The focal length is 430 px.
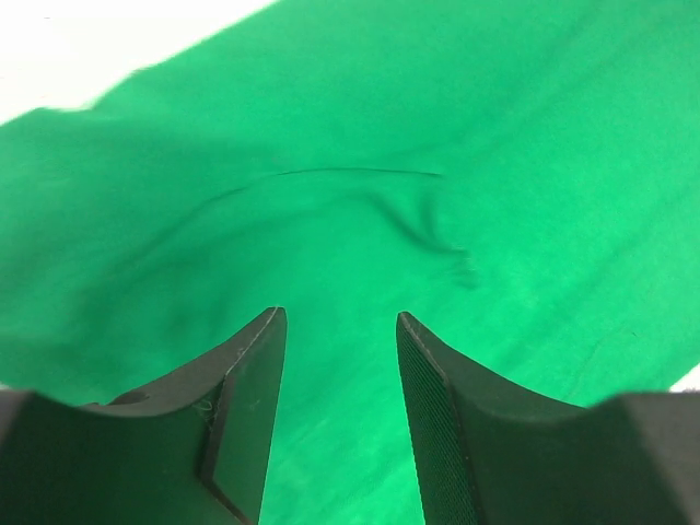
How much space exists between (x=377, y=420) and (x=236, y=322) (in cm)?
10.6

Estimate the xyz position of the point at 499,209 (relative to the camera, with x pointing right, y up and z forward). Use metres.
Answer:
(0.091, 0.033, 0.248)

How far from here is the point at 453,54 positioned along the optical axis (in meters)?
0.22

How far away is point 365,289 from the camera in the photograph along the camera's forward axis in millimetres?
234

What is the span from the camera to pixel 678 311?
312 millimetres

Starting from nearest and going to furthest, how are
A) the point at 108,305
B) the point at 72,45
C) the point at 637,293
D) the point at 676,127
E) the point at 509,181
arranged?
1. the point at 72,45
2. the point at 108,305
3. the point at 509,181
4. the point at 676,127
5. the point at 637,293

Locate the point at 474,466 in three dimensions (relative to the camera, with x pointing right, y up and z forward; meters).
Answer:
(0.019, -0.029, 0.061)

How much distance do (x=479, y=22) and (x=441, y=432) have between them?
0.703 ft

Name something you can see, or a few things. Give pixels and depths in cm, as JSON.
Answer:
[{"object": "shallow wrinkle", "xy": [427, 224], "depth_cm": 23.6}]

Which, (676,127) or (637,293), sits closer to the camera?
(676,127)

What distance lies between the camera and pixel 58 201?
0.592 feet

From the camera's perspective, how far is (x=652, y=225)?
0.29 m

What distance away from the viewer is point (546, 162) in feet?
0.82

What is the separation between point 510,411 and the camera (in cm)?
6.4

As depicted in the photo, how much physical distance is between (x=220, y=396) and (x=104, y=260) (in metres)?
0.14

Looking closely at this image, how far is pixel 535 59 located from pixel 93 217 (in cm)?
23.7

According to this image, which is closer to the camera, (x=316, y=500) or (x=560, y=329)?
(x=316, y=500)

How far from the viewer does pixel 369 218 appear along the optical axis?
0.23 meters
